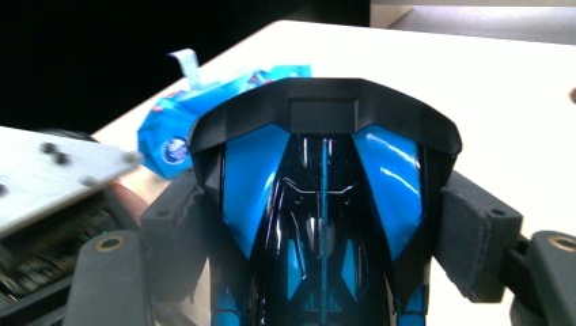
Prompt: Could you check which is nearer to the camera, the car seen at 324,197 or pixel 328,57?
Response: car seen at 324,197

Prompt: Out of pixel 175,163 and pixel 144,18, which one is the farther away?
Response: pixel 144,18

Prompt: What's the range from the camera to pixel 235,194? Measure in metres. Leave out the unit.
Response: 0.075

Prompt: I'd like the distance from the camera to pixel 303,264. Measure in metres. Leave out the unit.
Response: 0.078

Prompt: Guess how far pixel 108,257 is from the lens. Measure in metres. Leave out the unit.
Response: 0.059

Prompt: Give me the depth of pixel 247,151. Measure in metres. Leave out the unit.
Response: 0.074

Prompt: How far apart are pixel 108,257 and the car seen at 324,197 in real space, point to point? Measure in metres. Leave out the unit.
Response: 0.050

